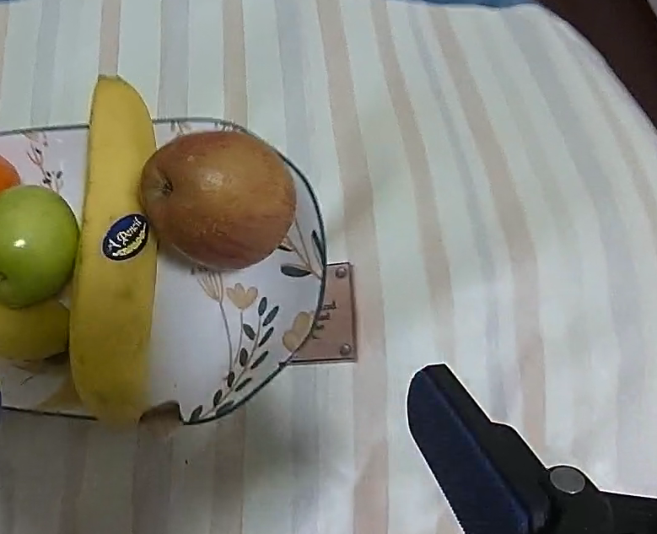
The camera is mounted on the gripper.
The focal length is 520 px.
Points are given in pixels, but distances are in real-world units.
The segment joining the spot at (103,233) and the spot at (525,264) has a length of 8 inches.
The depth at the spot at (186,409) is 9 inches.
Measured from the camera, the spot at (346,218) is 11 inches away.
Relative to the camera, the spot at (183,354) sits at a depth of 10 inches.
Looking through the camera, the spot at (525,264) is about 10 inches away.
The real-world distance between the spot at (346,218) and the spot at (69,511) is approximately 8 inches.
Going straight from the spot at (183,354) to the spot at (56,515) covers 4 inches.
